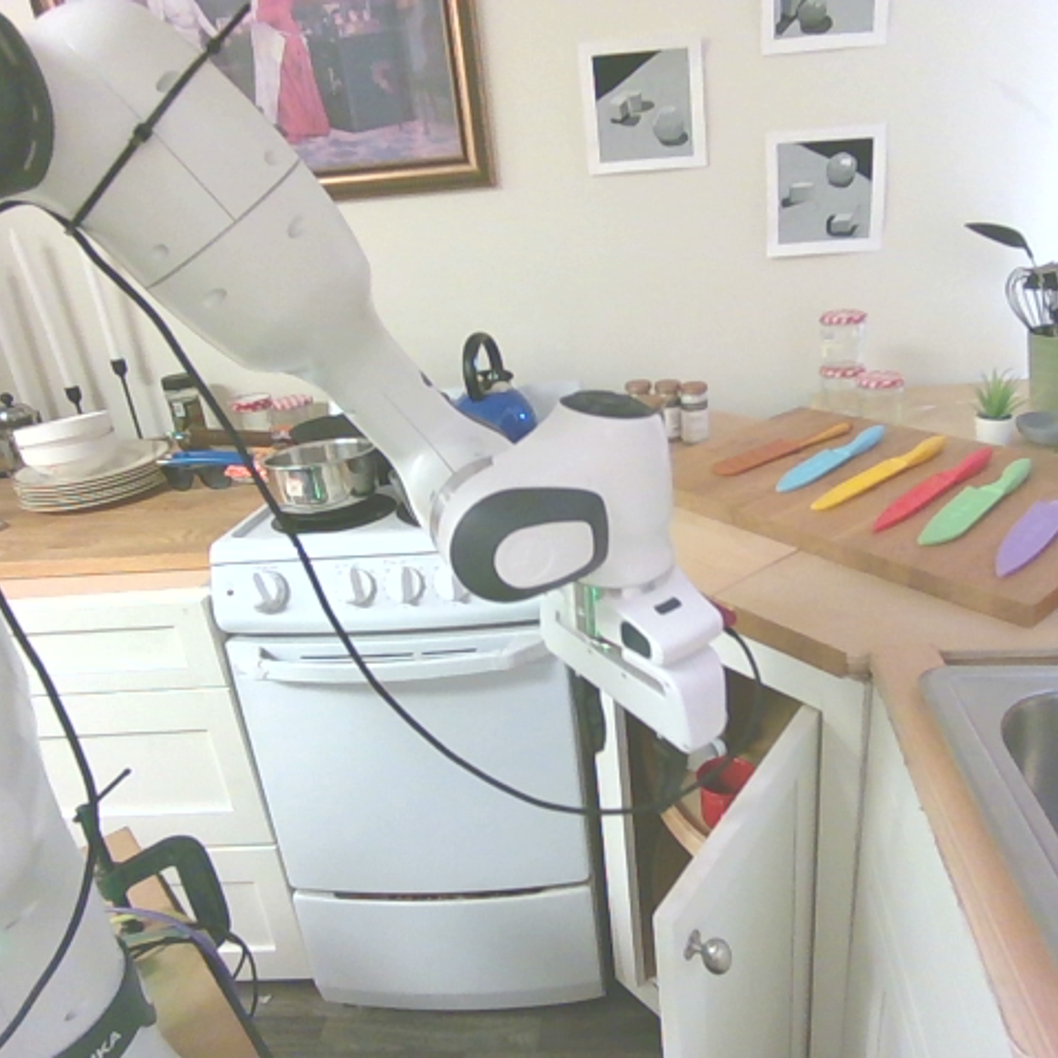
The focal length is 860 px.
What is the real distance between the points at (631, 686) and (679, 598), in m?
0.09
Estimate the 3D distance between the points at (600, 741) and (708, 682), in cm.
19.2
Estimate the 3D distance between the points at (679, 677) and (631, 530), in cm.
11.2
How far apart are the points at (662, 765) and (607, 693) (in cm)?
9.5
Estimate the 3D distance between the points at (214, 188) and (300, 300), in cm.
6.5
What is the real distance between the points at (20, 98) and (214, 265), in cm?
10.1
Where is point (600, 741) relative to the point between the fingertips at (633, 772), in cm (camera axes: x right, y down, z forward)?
-2.9, -2.2, 2.1
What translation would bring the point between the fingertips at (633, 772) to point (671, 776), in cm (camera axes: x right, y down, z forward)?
2.9, -1.1, -5.3
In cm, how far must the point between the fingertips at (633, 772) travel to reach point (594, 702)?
7.2
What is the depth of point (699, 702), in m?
0.63
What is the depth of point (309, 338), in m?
0.47
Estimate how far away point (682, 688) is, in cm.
62.0
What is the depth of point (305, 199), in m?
0.45
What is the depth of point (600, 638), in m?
0.68
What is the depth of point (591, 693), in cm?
76.1
